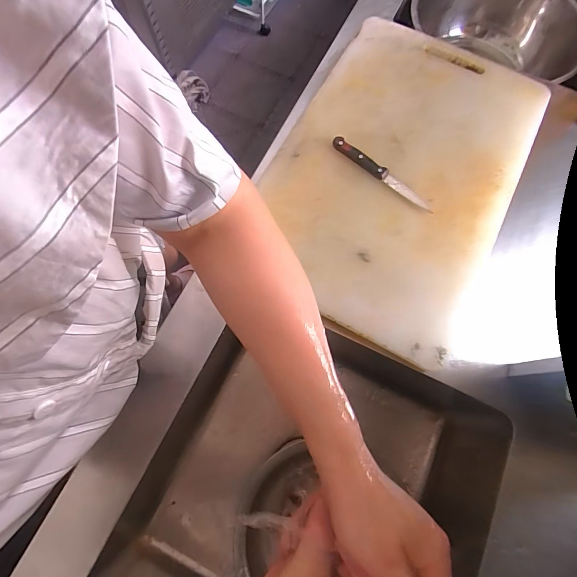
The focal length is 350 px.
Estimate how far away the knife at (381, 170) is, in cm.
52.0
